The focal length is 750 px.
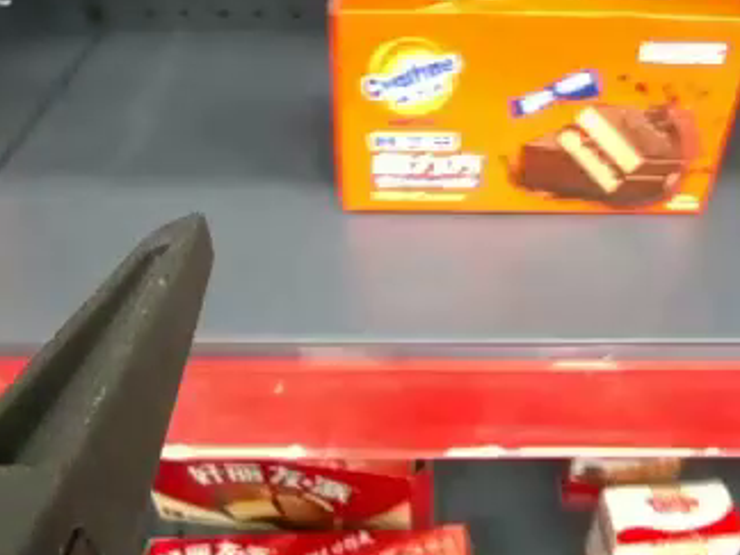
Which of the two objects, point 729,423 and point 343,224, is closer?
point 729,423

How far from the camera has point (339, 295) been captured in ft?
1.07

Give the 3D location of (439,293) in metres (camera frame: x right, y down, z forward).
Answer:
(0.031, 0.007, 0.325)

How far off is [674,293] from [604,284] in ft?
0.10

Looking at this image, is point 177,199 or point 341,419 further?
point 177,199

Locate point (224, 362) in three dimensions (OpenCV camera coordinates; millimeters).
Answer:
(-57, 34, 310)

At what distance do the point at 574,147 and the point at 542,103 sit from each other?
2.7cm

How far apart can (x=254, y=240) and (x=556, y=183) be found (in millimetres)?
145

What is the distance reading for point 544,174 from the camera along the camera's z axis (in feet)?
1.14

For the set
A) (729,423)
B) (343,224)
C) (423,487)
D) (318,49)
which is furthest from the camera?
(423,487)

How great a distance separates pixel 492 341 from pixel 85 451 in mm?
232

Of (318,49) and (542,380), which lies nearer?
(542,380)

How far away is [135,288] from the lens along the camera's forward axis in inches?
4.19

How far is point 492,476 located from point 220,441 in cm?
45.2

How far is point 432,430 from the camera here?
0.31 meters

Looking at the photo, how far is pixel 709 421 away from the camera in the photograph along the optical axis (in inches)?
11.59

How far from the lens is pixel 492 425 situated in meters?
0.30

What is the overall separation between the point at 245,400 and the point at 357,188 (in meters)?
0.12

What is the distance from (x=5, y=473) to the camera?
7.9 centimetres

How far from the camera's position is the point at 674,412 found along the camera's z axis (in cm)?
29.5

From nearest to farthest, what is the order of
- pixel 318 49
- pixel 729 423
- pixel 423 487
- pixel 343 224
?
pixel 729 423, pixel 343 224, pixel 318 49, pixel 423 487

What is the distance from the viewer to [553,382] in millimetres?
295

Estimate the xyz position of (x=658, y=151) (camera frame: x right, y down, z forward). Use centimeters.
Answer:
(13.3, -5.8, 33.1)
